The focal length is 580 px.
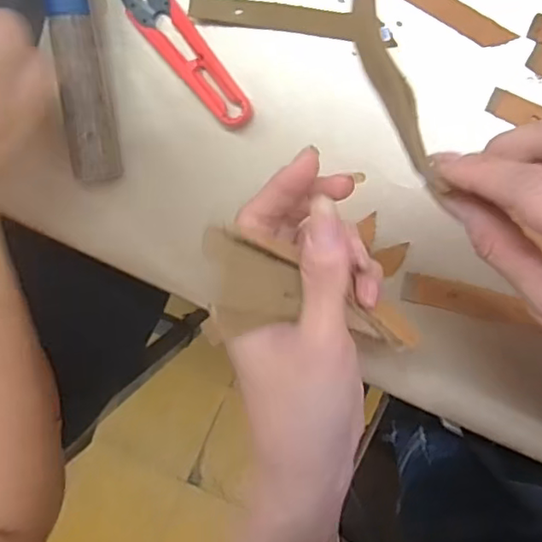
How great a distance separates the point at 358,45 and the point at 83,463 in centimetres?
113.1

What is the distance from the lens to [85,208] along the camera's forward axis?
1.248 ft

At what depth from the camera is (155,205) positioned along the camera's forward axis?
0.373 metres

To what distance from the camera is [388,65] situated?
326 millimetres

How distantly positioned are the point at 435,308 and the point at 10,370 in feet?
0.778

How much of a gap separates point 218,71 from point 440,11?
0.452 feet

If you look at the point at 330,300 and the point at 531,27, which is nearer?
the point at 330,300

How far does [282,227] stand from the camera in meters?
0.275

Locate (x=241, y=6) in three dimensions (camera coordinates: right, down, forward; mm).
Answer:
(-19, -159, 337)

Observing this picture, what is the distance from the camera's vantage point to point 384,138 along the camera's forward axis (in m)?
0.338

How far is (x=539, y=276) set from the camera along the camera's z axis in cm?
20.3

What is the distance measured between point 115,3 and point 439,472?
384mm

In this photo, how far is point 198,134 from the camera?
359mm

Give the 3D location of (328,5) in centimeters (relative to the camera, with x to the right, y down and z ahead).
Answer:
(3.3, -15.9, 32.7)

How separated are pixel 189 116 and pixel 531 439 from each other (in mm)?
287

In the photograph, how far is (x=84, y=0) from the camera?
334mm

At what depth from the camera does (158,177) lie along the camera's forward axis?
1.212ft

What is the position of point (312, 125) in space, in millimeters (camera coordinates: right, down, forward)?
(25, -89, 346)
